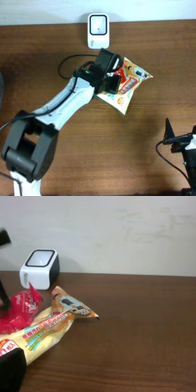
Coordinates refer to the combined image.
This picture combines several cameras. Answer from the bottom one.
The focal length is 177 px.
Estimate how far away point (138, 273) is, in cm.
61.7
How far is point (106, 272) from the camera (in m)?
0.626
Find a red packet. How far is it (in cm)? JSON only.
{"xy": [9, 313], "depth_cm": 32.3}
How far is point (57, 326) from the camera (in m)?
0.311
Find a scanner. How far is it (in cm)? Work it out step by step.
Position in the image: (40, 267)
Edges: (20, 269), (59, 269)
Size in the image = 59 - 20 = 39 px
True size ≈ 11.7 cm
Distance from the camera = focal length × true size / size in the image = 177 × 11.7 / 39 = 53.1 cm
